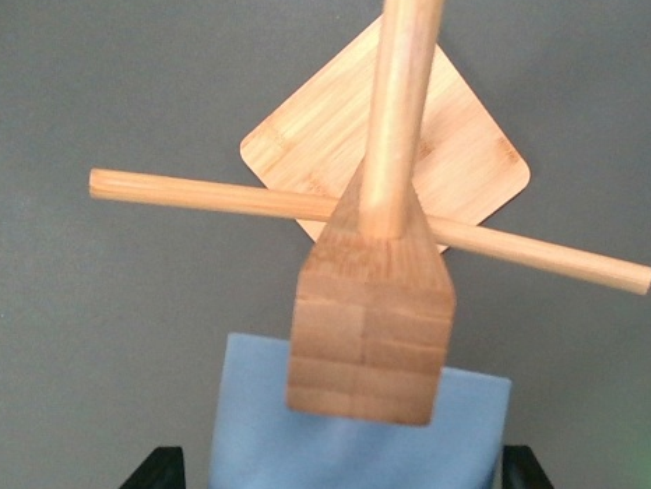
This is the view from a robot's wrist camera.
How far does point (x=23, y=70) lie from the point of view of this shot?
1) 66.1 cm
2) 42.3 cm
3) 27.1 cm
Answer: 2
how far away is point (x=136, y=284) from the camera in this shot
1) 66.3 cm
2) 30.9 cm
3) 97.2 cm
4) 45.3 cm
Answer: 4
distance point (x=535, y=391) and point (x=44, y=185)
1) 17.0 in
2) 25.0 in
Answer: 1
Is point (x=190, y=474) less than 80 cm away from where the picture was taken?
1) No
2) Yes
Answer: 2
